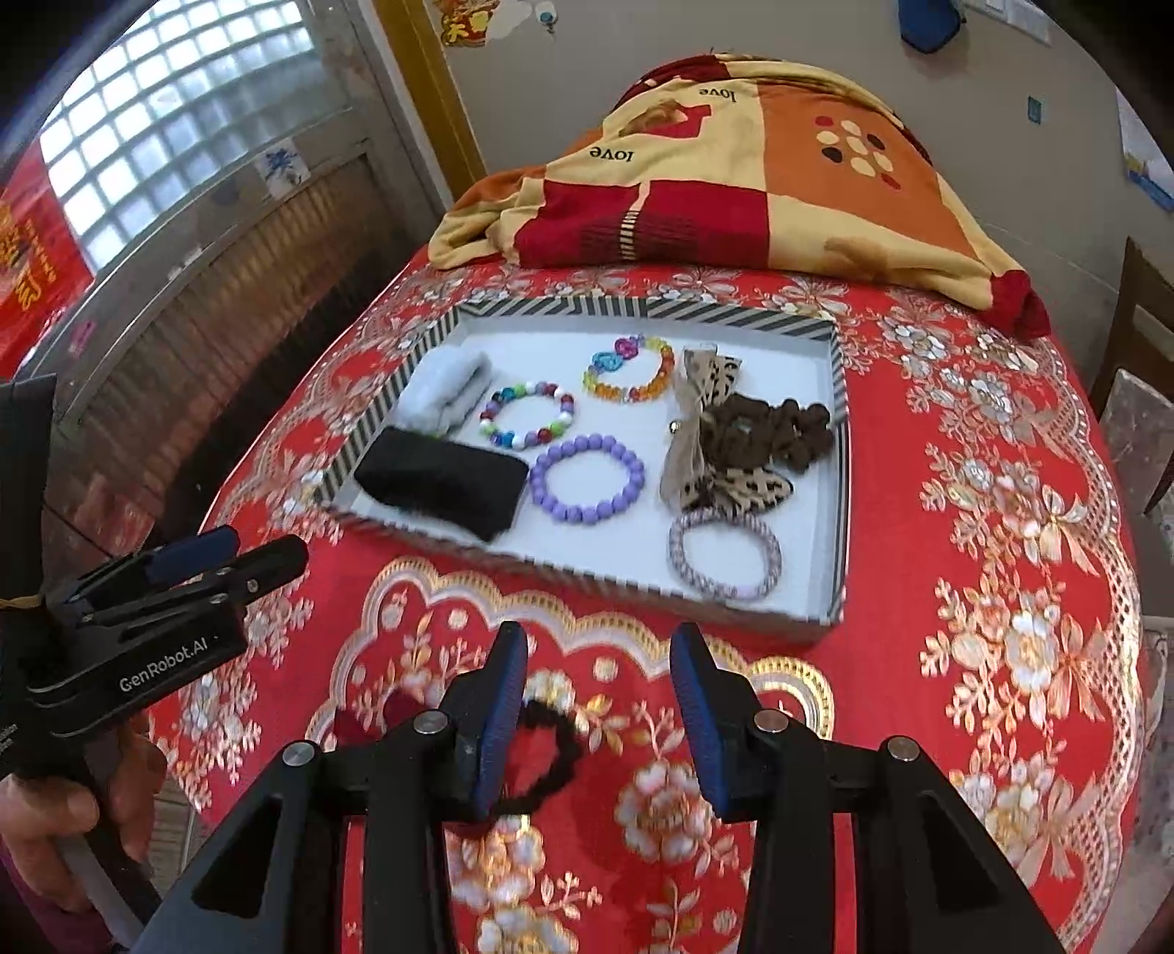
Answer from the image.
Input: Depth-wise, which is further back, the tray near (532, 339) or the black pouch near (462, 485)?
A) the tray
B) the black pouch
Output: A)
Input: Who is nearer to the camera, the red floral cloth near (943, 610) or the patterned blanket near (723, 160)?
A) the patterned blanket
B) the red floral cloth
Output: B)
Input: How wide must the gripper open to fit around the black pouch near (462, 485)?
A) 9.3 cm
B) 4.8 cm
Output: B)
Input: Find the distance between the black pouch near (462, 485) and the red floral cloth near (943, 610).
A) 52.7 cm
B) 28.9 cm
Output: B)
